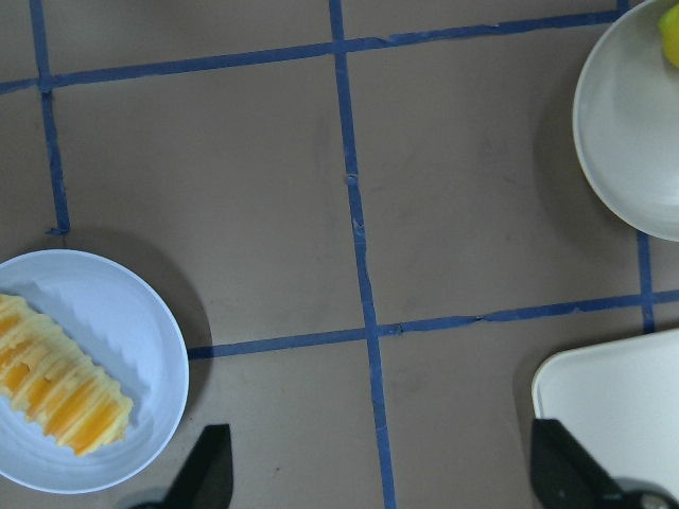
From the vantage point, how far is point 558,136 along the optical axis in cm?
41.4

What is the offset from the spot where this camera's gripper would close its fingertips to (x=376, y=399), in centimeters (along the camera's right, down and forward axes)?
(1.8, 6.7, 26.6)

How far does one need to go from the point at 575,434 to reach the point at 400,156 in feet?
0.934

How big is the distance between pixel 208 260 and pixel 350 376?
0.514ft

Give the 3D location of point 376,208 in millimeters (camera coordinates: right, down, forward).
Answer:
(29, -39, 416)

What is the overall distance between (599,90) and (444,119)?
127mm

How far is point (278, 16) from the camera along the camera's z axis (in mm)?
406

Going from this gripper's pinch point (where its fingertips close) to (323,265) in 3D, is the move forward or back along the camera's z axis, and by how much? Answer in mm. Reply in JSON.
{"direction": "forward", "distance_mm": 258}

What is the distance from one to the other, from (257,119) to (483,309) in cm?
24.9

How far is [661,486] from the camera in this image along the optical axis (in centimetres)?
43.3

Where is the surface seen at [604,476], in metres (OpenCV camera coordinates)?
(0.060, 0.051, 0.113)

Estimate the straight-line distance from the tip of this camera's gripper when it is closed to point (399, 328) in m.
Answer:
0.264

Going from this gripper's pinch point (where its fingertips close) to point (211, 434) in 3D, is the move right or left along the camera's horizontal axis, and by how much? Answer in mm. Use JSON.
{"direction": "left", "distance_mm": 48}

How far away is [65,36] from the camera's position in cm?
40.4

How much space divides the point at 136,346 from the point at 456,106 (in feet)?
1.104

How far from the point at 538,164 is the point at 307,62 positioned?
0.694 ft

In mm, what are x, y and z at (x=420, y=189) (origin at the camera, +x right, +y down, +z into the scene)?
(66, -55, 415)

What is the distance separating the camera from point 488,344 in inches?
16.69

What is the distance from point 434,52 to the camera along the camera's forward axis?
40.9 cm

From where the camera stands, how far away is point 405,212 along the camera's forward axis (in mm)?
416

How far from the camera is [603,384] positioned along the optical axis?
426mm

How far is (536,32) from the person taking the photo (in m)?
0.409
